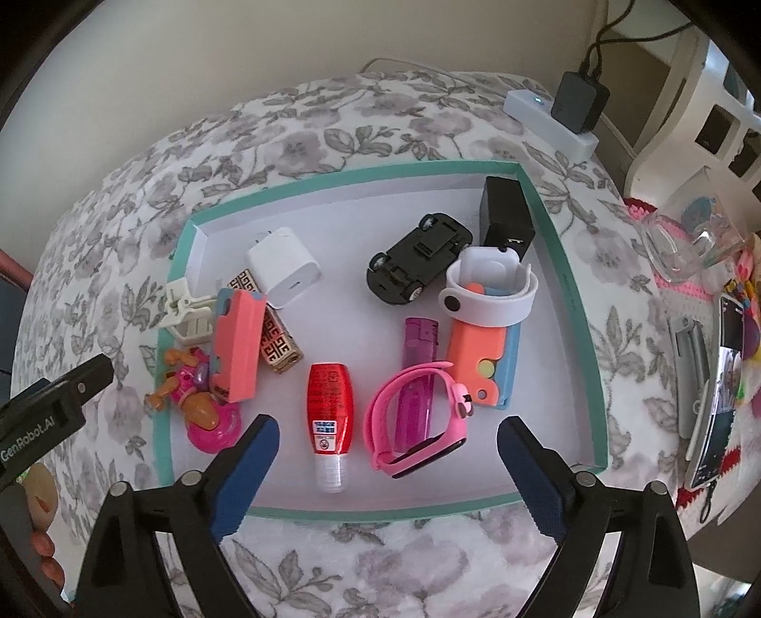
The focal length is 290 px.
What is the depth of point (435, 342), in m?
0.173
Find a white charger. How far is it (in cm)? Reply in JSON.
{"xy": [283, 265], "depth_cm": 17.9}
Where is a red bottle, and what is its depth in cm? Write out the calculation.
Position in the image: (328, 414)
Opposite edges: (307, 427), (353, 427)
Size in pixels = 353 - 307 = 46 px
Actual size ≈ 2.6 cm
Distance from the camera = focal length × actual size / size in pixels = 290 × 2.6 / 46 = 16.4 cm
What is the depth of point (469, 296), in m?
0.148
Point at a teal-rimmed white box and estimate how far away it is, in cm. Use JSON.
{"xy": [576, 304], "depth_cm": 15.8}
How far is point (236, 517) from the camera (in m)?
0.063
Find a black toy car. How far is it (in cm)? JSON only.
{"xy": [419, 258], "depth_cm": 17.5}
